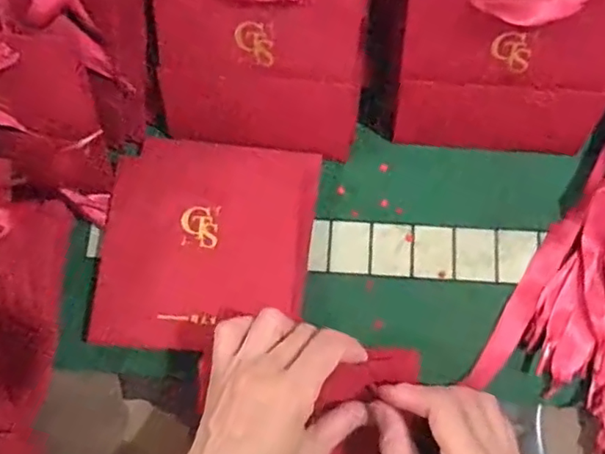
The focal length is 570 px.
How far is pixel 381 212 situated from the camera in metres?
0.431

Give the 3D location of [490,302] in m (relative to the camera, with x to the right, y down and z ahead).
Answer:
(0.136, 0.054, 0.405)

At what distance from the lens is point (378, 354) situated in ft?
1.184

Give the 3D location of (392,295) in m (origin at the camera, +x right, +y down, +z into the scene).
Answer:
(0.066, 0.050, 0.413)

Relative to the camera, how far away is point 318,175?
0.429 meters

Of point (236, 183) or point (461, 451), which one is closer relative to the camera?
point (461, 451)

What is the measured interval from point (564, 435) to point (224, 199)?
291 mm

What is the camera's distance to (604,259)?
1.287ft

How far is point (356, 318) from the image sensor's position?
0.408 meters

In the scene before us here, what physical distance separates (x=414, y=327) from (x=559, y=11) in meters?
0.226

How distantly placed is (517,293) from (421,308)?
2.76 inches

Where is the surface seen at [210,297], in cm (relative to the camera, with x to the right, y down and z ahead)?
(-6.5, 5.0, 40.1)

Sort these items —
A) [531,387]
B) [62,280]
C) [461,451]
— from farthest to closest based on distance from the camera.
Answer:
[62,280], [531,387], [461,451]

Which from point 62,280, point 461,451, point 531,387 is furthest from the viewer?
point 62,280

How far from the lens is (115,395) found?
1.367 ft

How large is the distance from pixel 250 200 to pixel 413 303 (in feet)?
0.463

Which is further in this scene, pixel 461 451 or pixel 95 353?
pixel 95 353

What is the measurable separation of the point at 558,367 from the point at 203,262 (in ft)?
0.848

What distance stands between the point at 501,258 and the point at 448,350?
7.9 cm

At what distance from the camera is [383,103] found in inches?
17.41

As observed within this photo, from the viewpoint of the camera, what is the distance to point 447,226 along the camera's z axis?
42.4 cm

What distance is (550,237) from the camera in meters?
0.408
